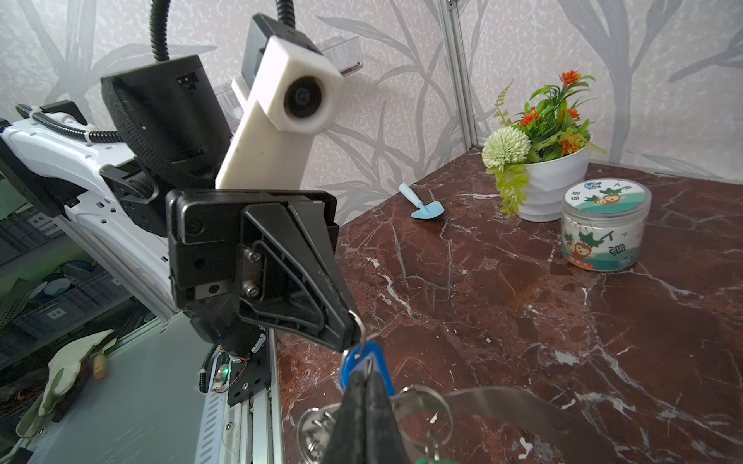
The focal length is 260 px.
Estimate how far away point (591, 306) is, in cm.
32.1
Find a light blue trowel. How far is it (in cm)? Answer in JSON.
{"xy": [432, 210], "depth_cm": 60.9}
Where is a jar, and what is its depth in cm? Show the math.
Position in the image: (605, 205)
Edge pixels: (596, 270), (609, 178)
Apparent span = √((609 - 596)² + (270 - 178)²) = 93 px
Physical span ≈ 11.5 cm
Depth = focal length × physical span / apparent span = 260 × 11.5 / 93 = 32.2 cm
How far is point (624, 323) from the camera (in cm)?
29.3
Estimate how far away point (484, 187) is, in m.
0.617
